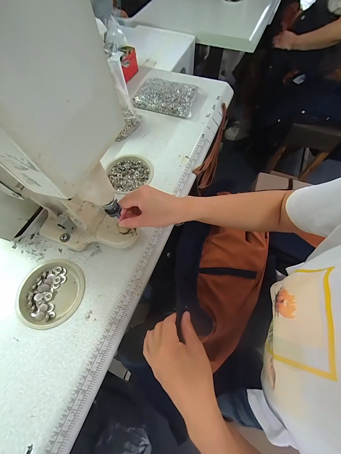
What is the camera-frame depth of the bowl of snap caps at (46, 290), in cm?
36.5
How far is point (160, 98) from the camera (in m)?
0.551
